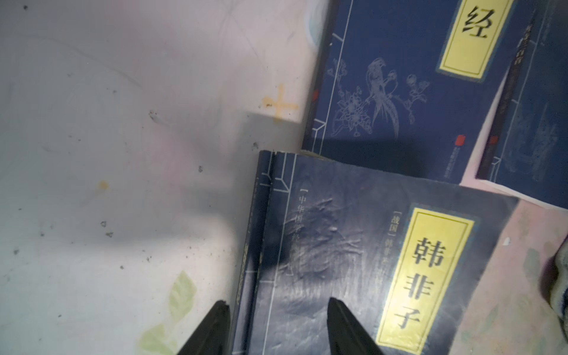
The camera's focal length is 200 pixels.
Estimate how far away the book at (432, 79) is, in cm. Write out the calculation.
Physical size ≈ 12.7 cm
Opposite edges: (321, 57), (496, 92)
Apparent size = √((496 - 321)² + (92 - 57)²) = 178 px
Distance from the camera = focal length × physical size / apparent size = 200 × 12.7 / 178 = 14.3 cm
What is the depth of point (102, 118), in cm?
10.8
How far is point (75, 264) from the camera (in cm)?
11.3
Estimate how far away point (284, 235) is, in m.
0.110
